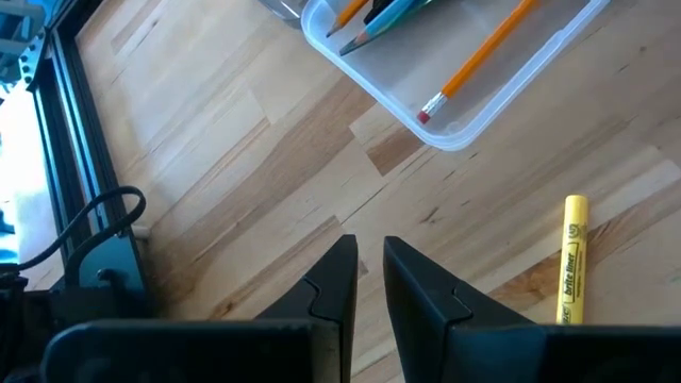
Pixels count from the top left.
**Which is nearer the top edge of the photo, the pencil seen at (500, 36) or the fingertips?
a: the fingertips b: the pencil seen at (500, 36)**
b

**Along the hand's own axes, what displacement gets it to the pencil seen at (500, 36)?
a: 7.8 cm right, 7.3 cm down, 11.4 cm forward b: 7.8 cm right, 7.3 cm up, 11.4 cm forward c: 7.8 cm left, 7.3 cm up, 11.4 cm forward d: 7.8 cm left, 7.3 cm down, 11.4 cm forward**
b

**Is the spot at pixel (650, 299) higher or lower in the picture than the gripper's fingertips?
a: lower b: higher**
a

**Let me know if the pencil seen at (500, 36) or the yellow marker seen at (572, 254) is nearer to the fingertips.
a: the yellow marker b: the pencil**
a

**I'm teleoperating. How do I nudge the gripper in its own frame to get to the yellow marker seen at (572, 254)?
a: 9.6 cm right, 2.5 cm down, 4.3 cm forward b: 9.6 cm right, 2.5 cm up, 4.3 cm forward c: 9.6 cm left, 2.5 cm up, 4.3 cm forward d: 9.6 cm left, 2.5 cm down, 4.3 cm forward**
a

